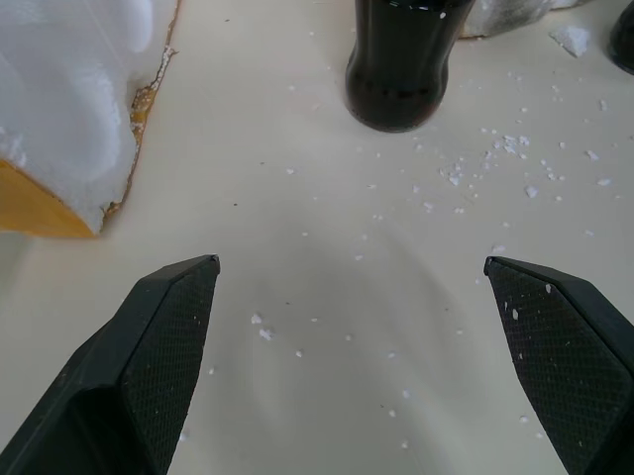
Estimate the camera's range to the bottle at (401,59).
0.185 m

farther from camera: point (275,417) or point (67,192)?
point (67,192)

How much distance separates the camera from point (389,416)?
0.153 m

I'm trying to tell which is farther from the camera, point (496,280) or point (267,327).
point (267,327)

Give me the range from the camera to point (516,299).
0.089 m

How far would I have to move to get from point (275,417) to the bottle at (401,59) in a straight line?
0.169 m

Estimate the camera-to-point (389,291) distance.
0.177 m

